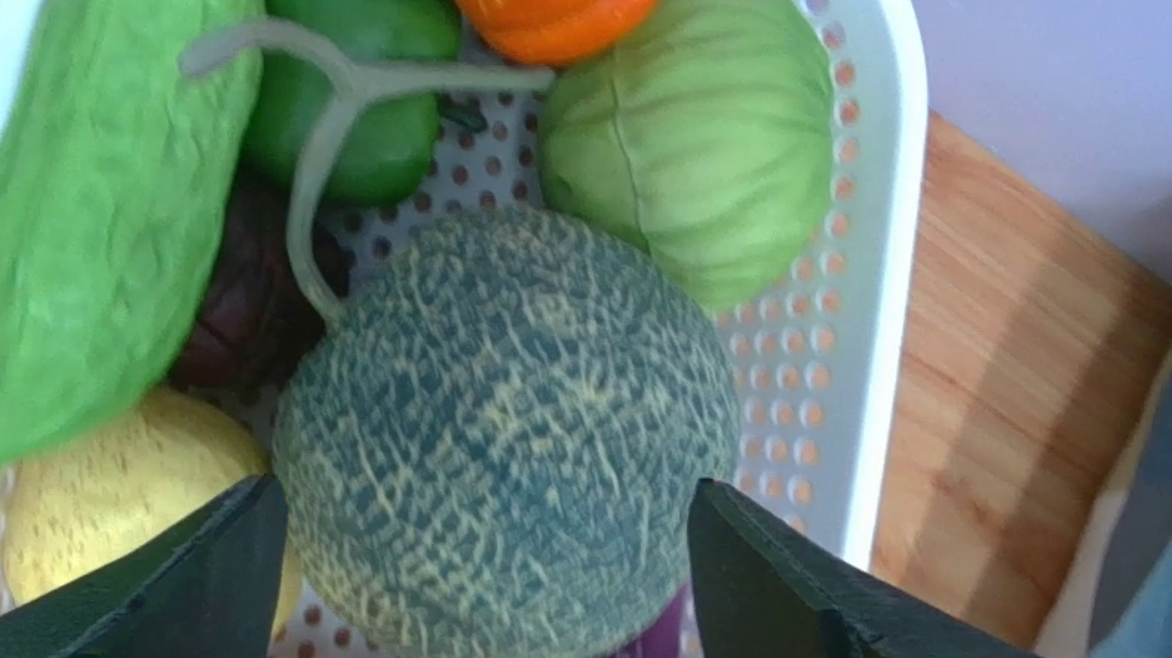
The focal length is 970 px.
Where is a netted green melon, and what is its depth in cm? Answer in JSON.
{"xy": [499, 430], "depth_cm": 20.1}
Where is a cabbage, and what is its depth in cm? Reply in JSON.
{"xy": [698, 128], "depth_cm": 24.2}
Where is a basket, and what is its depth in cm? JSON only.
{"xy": [879, 286], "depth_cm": 27.5}
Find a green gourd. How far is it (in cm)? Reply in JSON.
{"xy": [98, 174], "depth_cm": 19.3}
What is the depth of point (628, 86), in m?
0.249
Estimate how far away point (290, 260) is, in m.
0.245
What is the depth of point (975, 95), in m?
0.372
